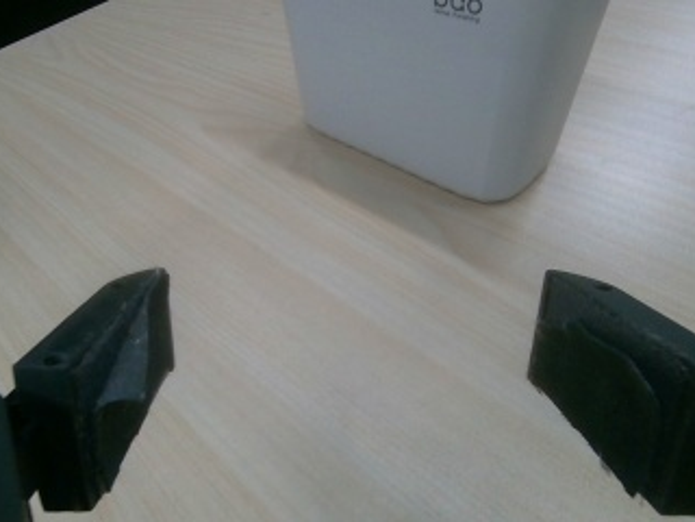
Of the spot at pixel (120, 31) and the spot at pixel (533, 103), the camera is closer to the spot at pixel (533, 103).
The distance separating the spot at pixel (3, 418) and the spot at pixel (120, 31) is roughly 46.5 centimetres.
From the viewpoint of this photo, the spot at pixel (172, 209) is 25.6 centimetres away.
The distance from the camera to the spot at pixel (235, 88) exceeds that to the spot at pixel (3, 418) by 28.0 centimetres.
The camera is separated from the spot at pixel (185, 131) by 30.6 centimetres.
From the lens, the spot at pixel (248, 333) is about 20.1 centimetres away.
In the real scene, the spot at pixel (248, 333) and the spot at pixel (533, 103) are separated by 15.1 centimetres, point to point.
